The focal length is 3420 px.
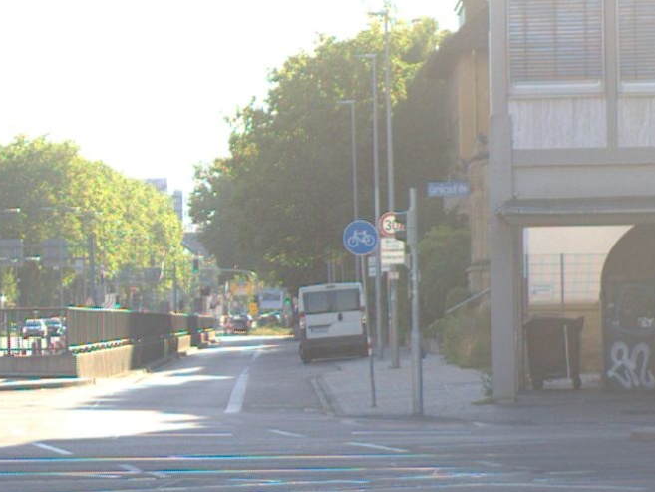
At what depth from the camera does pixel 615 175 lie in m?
55.4

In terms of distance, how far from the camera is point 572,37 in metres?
55.4

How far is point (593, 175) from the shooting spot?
55.4 metres

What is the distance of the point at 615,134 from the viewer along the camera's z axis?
5534 centimetres

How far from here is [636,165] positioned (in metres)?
55.3
